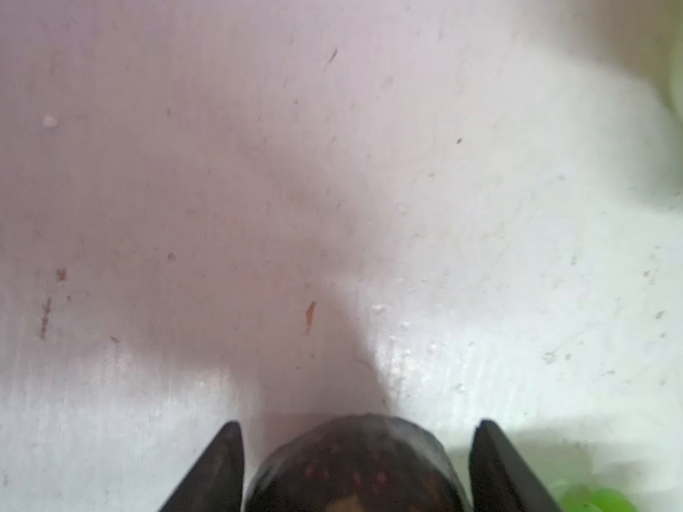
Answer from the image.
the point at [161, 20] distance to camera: 10.0 centimeters.
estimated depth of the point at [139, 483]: 13.3 centimeters.
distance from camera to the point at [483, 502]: 7.8 centimeters.
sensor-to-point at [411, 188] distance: 12.8 centimeters.
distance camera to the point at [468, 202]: 13.4 centimeters.
